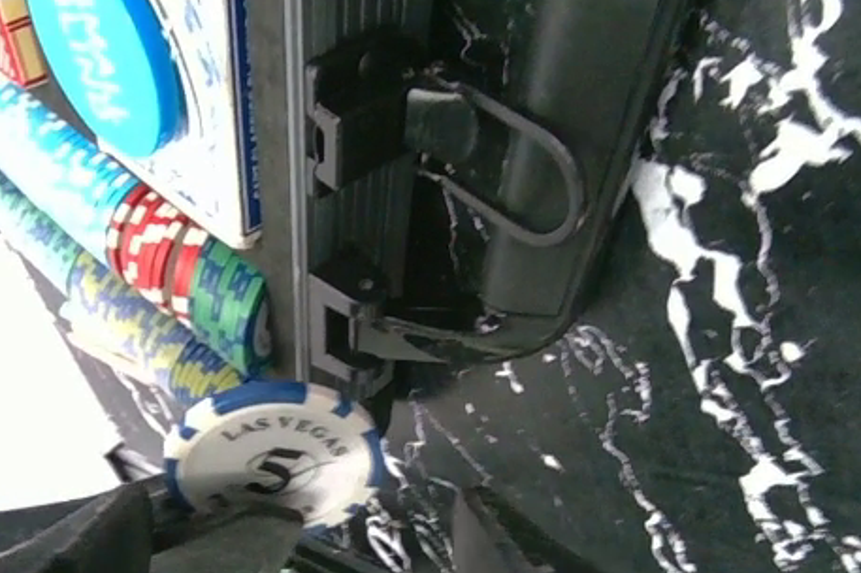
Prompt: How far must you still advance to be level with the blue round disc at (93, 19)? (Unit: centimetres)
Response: 9.1 cm

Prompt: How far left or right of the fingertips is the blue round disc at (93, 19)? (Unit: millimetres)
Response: Left by 44 mm

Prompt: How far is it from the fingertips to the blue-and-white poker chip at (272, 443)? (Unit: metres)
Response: 0.013 m

